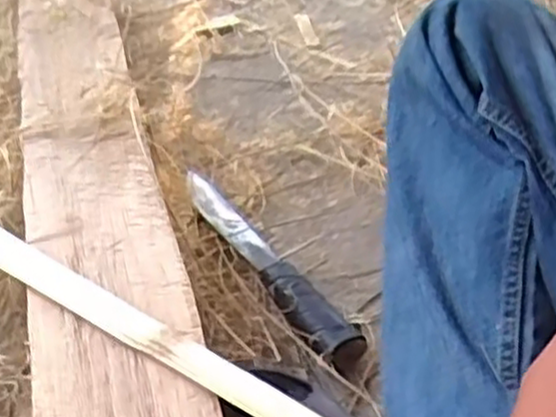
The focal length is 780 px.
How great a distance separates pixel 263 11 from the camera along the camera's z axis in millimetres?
1217

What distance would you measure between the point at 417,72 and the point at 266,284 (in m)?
0.308

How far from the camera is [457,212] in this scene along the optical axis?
0.525 meters

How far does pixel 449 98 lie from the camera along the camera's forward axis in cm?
52.7

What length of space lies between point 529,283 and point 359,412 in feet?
0.853

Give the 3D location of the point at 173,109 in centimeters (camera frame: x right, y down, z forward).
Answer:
(-12.8, -12.1, 95.3)

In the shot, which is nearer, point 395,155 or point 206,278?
point 395,155

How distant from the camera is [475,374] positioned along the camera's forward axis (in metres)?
0.487

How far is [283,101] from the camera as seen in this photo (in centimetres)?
101.5

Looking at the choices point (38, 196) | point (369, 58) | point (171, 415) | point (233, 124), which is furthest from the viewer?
point (369, 58)

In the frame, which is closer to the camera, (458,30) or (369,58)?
(458,30)

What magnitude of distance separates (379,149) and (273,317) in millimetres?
313

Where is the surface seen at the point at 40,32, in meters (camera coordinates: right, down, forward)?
(-0.290, -0.215, 0.955)

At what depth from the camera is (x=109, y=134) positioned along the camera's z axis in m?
0.796

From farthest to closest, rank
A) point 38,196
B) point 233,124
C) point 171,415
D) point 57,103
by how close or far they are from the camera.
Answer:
point 233,124
point 57,103
point 38,196
point 171,415

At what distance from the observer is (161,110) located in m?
0.911

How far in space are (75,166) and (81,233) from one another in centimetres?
11.0

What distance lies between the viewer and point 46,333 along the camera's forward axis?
585 millimetres

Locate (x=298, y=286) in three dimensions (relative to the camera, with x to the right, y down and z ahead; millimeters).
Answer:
(20, 75, 745)

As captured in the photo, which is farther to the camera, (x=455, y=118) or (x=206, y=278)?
(x=206, y=278)

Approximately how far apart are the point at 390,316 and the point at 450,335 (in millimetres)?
71

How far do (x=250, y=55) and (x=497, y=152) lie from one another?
655 millimetres

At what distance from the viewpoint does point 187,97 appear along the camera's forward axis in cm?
101.1
